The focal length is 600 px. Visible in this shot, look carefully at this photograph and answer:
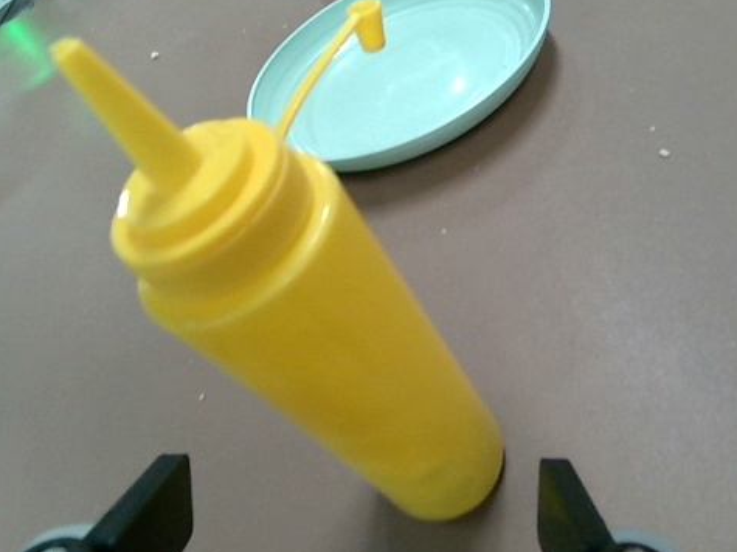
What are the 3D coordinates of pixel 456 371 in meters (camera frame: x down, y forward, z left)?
(0.027, 0.174, -0.026)

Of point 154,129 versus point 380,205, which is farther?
point 380,205

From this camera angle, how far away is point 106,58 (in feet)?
2.080

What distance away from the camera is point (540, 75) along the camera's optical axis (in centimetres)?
33.2

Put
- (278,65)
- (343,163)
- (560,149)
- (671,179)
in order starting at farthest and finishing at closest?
(278,65), (343,163), (560,149), (671,179)

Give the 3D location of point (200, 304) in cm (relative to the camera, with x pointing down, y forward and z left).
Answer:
(0.5, 11.1, 3.0)

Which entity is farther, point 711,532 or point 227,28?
point 227,28

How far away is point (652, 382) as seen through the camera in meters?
0.206

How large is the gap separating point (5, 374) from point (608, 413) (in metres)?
0.338

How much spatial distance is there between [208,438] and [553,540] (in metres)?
0.181

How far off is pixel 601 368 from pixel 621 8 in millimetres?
237

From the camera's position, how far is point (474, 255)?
27.4cm

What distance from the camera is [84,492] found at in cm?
28.7

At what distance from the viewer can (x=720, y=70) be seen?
278 millimetres

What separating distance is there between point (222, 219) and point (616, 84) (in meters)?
0.268

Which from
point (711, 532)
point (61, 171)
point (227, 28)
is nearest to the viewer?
point (711, 532)

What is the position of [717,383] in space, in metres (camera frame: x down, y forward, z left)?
(0.037, 0.196, -0.118)

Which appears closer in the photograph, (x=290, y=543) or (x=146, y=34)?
(x=290, y=543)

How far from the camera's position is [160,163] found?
106 millimetres

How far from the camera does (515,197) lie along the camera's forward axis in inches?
11.18

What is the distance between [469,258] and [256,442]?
123 millimetres

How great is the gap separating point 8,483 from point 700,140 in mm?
370

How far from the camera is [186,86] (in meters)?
0.514
